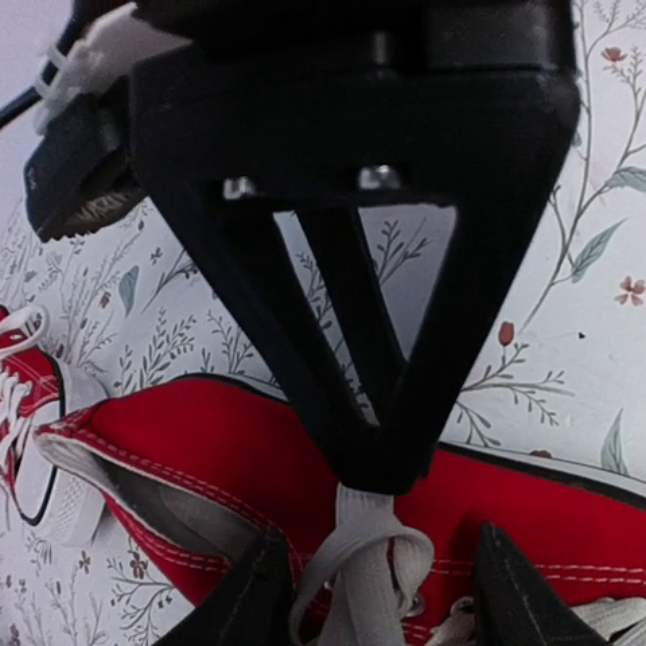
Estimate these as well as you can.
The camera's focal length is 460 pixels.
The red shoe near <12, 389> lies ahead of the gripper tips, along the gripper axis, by 3.5 inches.
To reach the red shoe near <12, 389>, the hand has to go left.
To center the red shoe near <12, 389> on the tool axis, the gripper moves 7.7 inches to the left and 1.1 inches down.
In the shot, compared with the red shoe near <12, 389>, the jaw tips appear lower.
